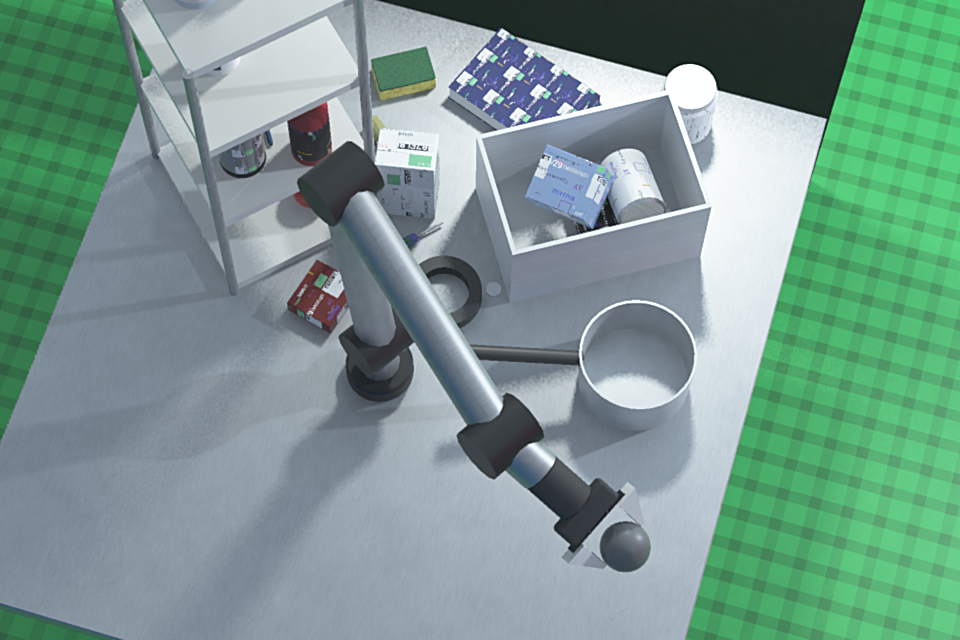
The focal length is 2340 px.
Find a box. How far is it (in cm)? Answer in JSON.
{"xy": [408, 172], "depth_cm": 344.3}
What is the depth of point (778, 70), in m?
3.95
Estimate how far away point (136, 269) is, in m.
3.54
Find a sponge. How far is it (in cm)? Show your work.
Position in the image: (403, 73)
Edge pixels: (399, 53), (408, 93)
Size in the image = sqrt((408 - 399)**2 + (93 - 53)**2) = 41 px
Actual size ~ 6.5 cm
Distance = focal length * actual size / size in the image = 2340 * 6.5 / 41 = 371.0 cm
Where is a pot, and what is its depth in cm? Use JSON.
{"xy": [623, 364], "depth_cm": 348.1}
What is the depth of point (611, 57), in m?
4.07
